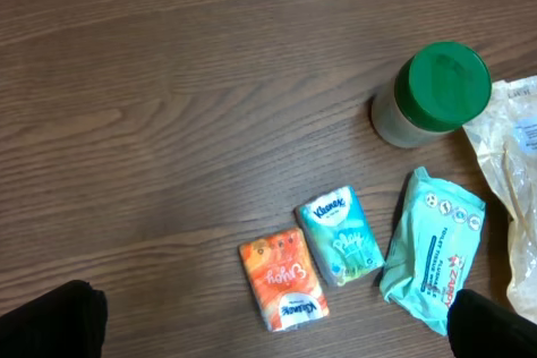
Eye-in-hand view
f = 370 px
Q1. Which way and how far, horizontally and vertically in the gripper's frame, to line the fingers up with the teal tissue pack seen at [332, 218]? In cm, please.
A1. The in-plane displacement from the gripper axis to the teal tissue pack seen at [332, 218] amounts to 4.7 cm to the right and 9.3 cm down.

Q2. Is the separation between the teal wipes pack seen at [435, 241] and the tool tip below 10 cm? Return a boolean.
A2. False

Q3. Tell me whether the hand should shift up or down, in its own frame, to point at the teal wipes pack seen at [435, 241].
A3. For pointing at the teal wipes pack seen at [435, 241], the required vertical shift in the tool frame is down.

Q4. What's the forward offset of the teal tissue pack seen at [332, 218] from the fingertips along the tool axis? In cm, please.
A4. The remaining forward travel before the fingers are even with the teal tissue pack seen at [332, 218] is 18.6 cm.

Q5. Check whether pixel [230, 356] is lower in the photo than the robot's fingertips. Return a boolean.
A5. True.

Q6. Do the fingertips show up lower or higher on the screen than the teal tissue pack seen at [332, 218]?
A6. The fingertips are lower in the 2D image.

